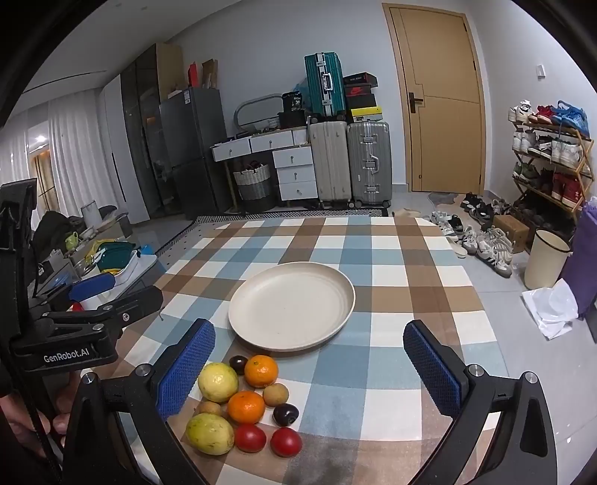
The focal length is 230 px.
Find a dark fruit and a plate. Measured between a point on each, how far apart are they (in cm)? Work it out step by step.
Dark fruit: pixel (284, 413), depth ≈ 19.5 cm
Plate: pixel (291, 307), depth ≈ 35.8 cm
Gap in the image plane ≈ 8.1 cm
Depth gap = 35.8 - 19.5 = 16.3 cm
Straight-line distance = sqrt(gap in the image plane^2 + depth gap^2) = sqrt(8.1^2 + 16.3^2) = 18.2 cm
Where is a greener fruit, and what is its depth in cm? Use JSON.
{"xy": [210, 433], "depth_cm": 15.4}
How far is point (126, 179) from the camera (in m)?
2.331
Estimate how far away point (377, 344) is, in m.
0.279
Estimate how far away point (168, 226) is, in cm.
234.8
